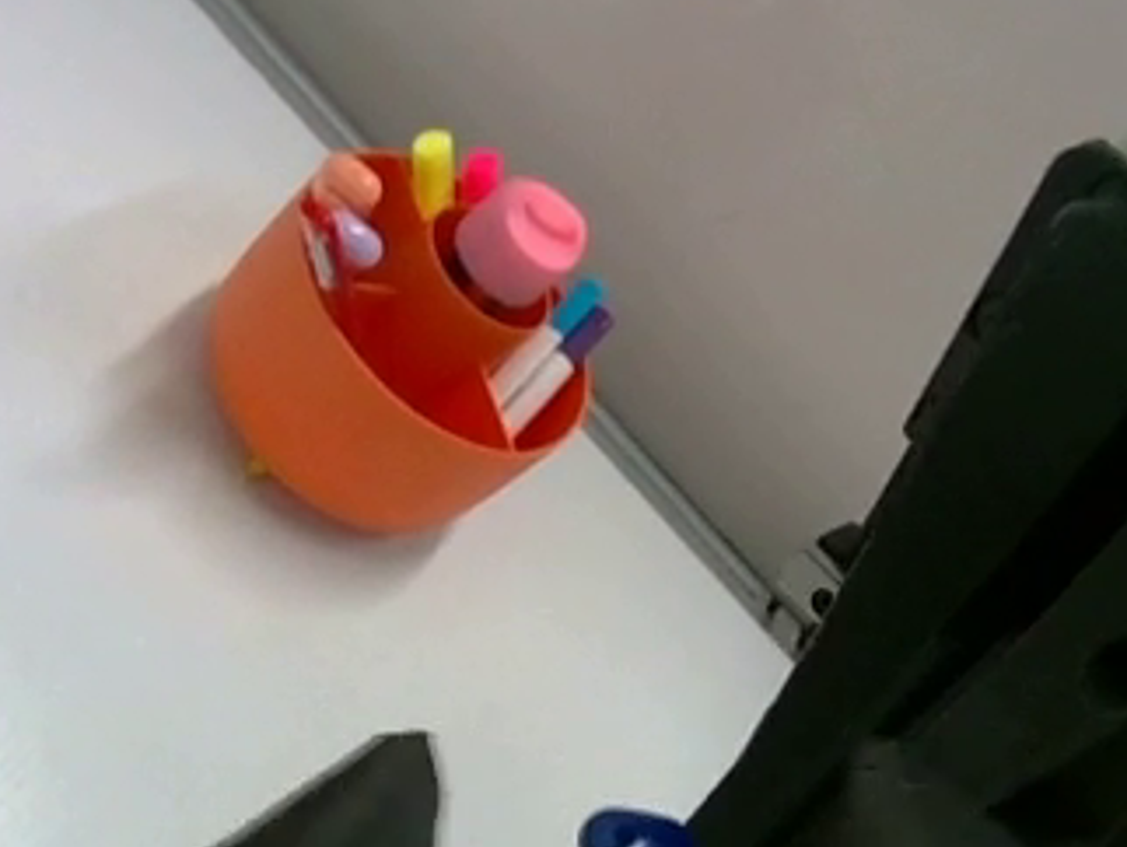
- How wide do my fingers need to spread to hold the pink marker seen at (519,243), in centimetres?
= 5.1
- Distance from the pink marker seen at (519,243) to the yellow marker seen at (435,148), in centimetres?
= 8.4
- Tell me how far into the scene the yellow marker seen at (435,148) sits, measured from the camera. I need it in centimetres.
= 57.8
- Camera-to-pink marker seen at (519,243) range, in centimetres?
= 52.8
